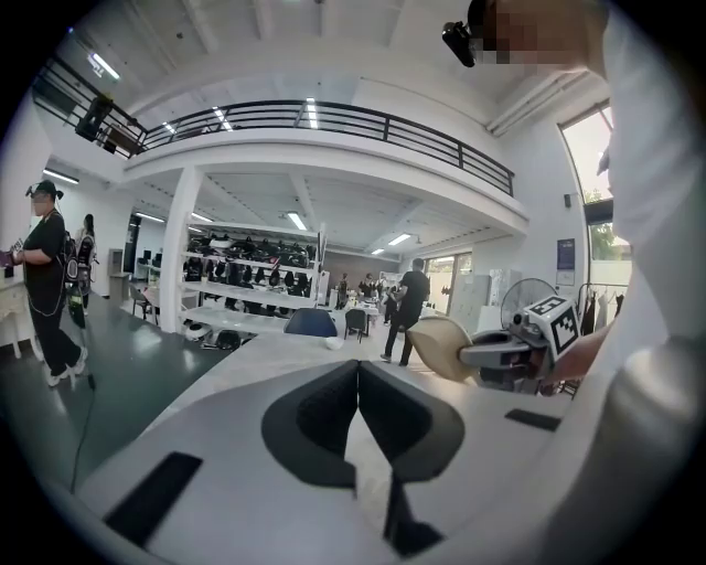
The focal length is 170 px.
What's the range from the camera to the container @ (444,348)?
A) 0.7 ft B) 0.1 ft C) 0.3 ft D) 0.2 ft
A
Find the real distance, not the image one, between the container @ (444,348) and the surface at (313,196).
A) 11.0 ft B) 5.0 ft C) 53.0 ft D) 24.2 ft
A
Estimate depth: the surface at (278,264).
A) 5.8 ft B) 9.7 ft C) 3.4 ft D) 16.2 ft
A
